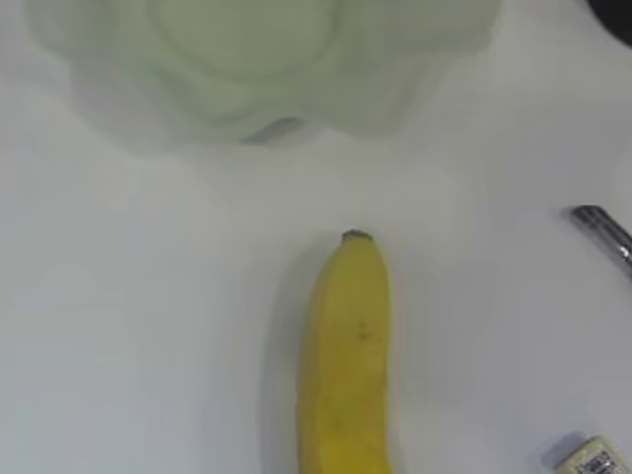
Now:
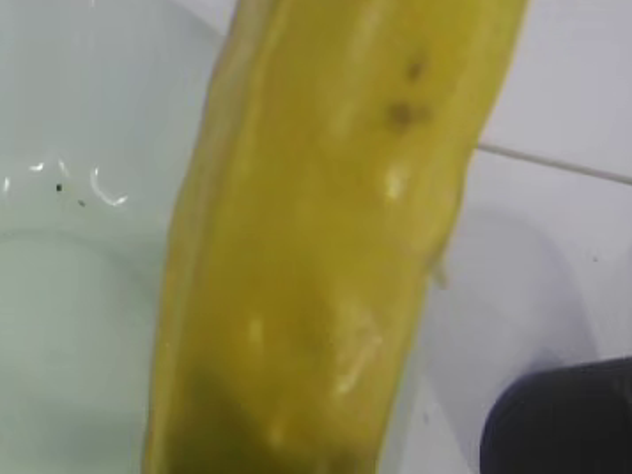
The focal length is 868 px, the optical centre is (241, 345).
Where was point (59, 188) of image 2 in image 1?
out of view
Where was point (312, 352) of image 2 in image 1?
out of view
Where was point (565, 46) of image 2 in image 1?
out of view
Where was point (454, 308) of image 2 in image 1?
out of view
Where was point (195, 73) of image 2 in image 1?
out of view
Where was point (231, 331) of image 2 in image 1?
out of view
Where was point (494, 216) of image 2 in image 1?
out of view
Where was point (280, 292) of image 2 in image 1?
out of view
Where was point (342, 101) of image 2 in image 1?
out of view
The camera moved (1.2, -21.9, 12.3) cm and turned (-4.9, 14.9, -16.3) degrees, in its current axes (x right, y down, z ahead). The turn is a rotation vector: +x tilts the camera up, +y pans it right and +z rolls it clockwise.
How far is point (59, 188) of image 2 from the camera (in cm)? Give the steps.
Same point in image 1: out of view, so can't triangulate
Depth by eye ~ 28.6 cm
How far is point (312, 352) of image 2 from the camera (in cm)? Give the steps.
Same point in image 1: out of view, so can't triangulate
Depth by eye ~ 9.6 cm
